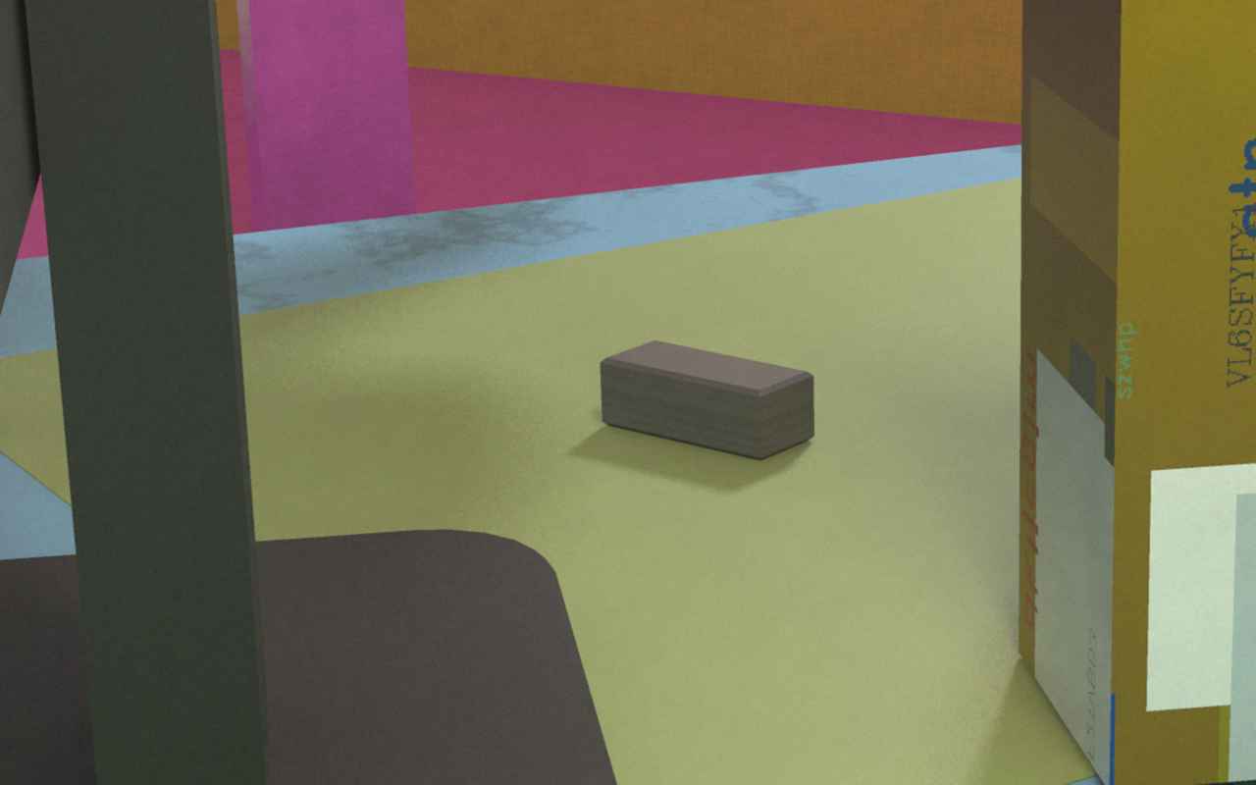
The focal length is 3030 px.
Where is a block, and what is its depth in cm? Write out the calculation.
Position in the image: (707, 399)
Endpoints: (600, 378), (814, 422)
Size in pixels = sqrt((814 - 600)^2 + (422 - 378)^2) = 218 px
Real size ≈ 5.0 cm
Depth = focal length * real size / size in pixels = 3030 * 5.0 / 218 = 69.5 cm
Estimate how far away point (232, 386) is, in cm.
43.6
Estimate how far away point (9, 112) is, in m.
0.40
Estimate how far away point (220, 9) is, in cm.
492.1
